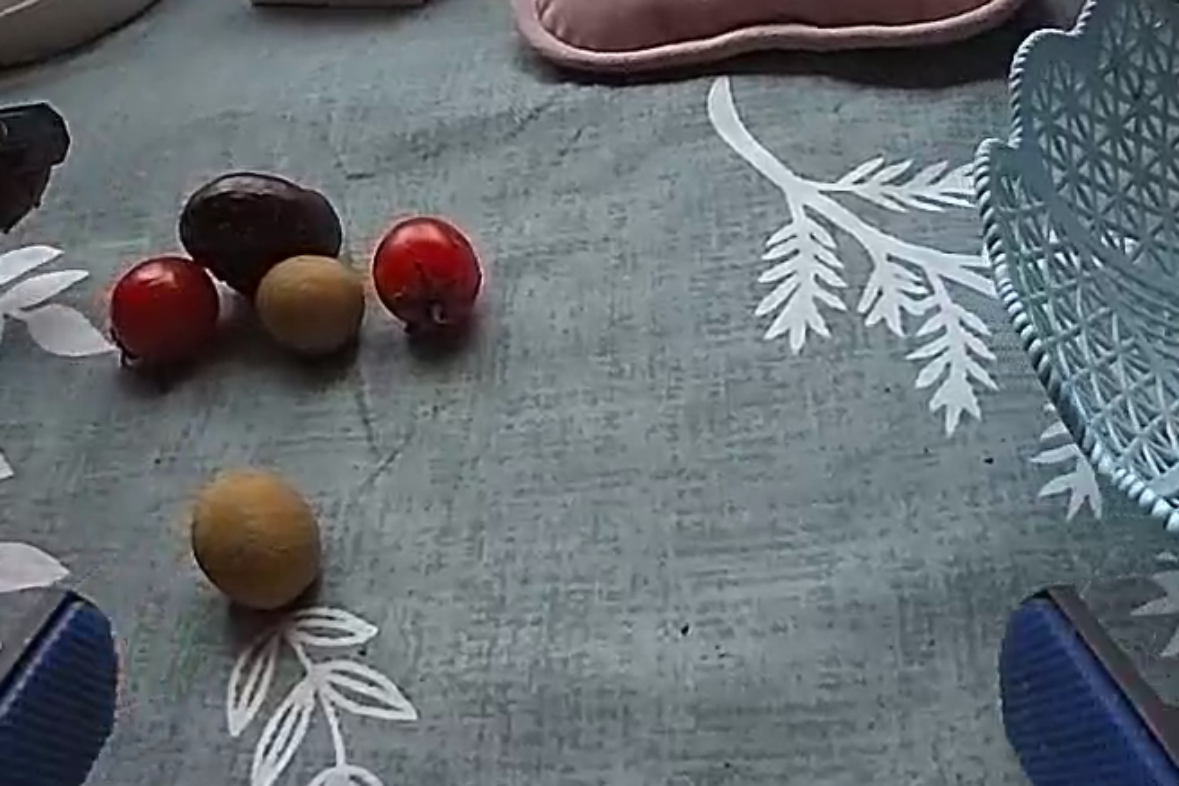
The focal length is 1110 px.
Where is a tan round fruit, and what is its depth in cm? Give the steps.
Pixel: (254, 529)
Endpoints: (256, 470), (256, 608)
Span in the image = 608 - 470 = 138 px
Real span ≈ 2.8 cm
Distance = focal length * real span / span in the image = 1110 * 2.8 / 138 = 22.5 cm
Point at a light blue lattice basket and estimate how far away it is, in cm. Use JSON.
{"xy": [1143, 213], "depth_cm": 22.3}
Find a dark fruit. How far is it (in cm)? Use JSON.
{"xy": [245, 222], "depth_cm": 27.4}
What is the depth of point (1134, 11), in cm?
22.6
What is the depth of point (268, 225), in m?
0.274
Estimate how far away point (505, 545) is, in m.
0.220
